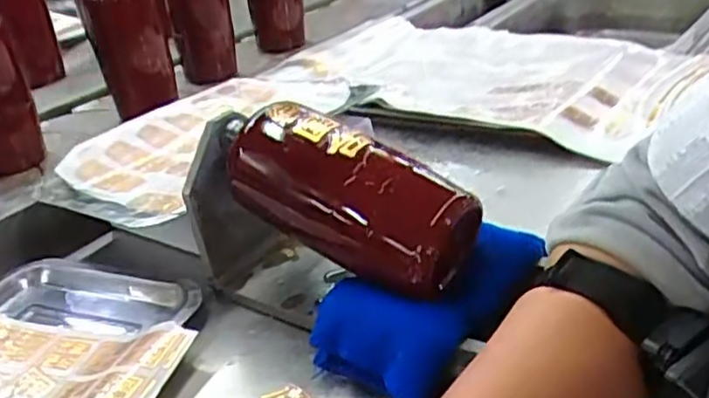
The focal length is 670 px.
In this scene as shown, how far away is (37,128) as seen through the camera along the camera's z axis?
78.0 cm

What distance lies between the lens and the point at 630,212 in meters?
0.339

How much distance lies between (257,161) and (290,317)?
0.370 feet

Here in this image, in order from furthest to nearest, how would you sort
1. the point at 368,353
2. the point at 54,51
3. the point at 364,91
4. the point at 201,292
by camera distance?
the point at 54,51
the point at 364,91
the point at 201,292
the point at 368,353

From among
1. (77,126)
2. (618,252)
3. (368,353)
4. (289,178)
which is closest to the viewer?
(618,252)

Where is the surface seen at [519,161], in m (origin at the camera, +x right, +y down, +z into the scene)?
(0.162, -0.037, 0.653)

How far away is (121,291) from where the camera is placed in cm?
54.2

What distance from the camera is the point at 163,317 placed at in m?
0.496

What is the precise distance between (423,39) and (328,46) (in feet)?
0.491

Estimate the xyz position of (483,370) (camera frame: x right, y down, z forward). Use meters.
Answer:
(0.058, 0.077, 0.300)

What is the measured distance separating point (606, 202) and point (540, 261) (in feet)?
0.302

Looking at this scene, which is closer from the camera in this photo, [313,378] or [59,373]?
[313,378]

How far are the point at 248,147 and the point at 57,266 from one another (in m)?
0.242

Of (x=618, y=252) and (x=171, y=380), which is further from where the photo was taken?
(x=171, y=380)

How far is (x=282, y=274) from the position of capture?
0.517 metres

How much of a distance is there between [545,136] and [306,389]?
0.397 meters

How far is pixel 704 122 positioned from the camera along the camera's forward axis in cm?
31.0

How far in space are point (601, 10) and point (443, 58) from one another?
15.52 inches

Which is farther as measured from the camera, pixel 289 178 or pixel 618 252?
pixel 289 178

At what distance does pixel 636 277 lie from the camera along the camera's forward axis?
32.4cm

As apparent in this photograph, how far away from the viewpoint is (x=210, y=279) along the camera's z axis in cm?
51.6

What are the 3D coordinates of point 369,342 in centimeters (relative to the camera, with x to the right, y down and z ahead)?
(0.9, 8.5, 39.5)

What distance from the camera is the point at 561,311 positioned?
315mm
